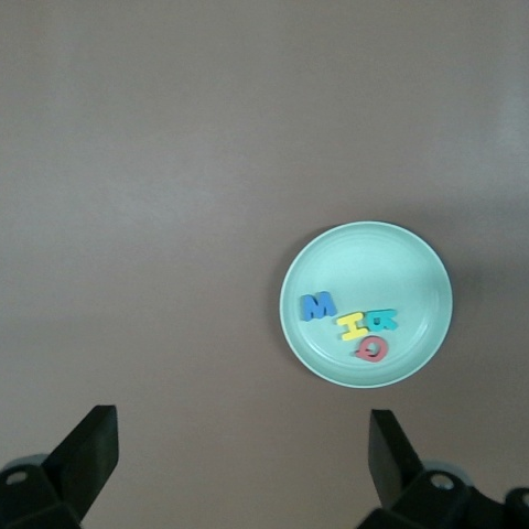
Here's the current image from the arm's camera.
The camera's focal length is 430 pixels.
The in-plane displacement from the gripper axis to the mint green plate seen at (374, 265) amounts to 0.133 metres right and 0.037 metres up.
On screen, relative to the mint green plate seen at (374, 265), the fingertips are lower.
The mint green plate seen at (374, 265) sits 0.377 metres from the gripper's fingertips.
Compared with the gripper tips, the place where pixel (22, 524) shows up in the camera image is lower.
